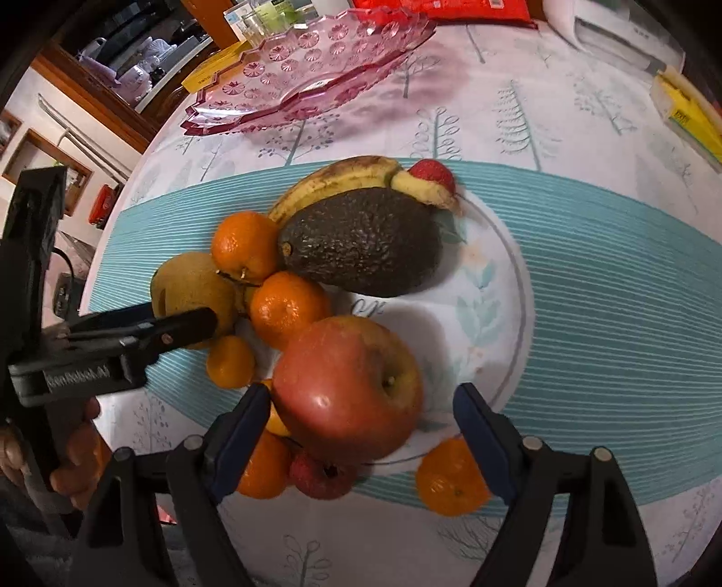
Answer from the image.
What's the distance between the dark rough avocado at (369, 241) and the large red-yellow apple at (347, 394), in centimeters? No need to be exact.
About 6 cm.
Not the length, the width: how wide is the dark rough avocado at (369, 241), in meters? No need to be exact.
About 0.05 m.
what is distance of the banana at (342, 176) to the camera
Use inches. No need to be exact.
About 6 in.
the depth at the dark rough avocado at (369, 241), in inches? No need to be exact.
About 5 in.
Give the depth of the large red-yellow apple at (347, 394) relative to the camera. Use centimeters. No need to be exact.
About 10 cm.
